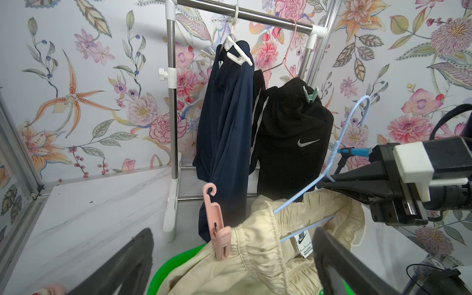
<question>Please report the left/right offset of the pink clothespin at (216, 225) from the gripper. Report lengths in inches.</question>
<answer>Left by 0.7 in.</answer>
<question>Check whether the cream shorts at (255, 260) sits less than 10 in away from the jaw tips. Yes or no?</question>
<answer>Yes.</answer>
<question>How far should I advance the hand so its fingertips are level with the pink clothespin at (216, 225)? Report lengths in inches.</question>
<answer>2.5 in.</answer>
